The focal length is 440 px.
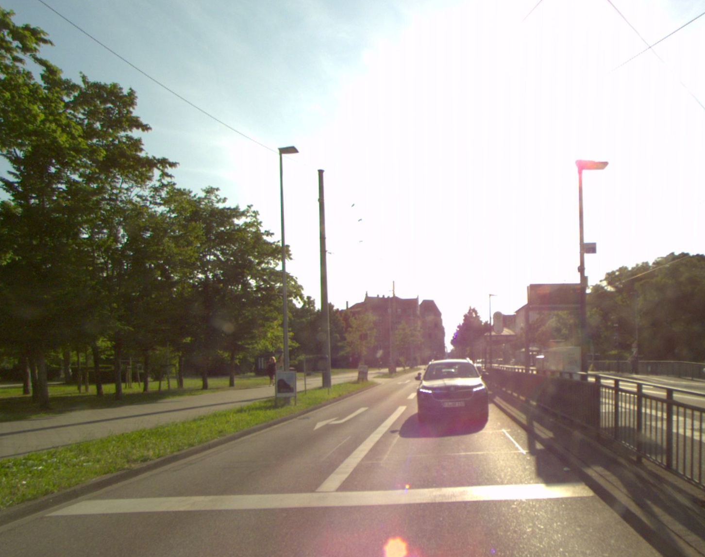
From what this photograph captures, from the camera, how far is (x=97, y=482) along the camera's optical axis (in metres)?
6.50

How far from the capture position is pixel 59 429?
11.4 m

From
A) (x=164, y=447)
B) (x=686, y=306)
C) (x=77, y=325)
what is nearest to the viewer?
(x=164, y=447)

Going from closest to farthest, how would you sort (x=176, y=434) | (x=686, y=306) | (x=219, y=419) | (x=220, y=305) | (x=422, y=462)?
1. (x=422, y=462)
2. (x=176, y=434)
3. (x=219, y=419)
4. (x=220, y=305)
5. (x=686, y=306)

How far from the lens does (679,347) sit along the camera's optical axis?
1614 inches

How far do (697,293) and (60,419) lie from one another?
45921mm

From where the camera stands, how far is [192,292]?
2794 cm

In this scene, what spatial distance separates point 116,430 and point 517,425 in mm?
9228

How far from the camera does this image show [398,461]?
682cm

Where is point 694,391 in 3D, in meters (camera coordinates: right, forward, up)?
(14.65, 15.99, -4.59)

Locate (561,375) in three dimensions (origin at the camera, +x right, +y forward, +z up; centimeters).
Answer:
(400, 772, -178)

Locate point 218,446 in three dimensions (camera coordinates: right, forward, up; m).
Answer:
(-2.59, 9.00, -3.34)

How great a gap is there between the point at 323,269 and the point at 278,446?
15.3 m

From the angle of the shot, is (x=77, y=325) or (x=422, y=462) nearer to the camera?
(x=422, y=462)

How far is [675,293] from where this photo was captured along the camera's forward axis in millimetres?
37184

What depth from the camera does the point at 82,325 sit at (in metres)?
16.1

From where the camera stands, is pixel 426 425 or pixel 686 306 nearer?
pixel 426 425

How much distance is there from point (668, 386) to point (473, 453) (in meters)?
18.0

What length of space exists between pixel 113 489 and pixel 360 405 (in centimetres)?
1122

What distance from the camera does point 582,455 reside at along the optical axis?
5.55m

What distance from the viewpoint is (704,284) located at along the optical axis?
1381 inches

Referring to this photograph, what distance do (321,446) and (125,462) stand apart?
127 inches

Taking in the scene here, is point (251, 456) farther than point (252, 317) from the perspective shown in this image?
No
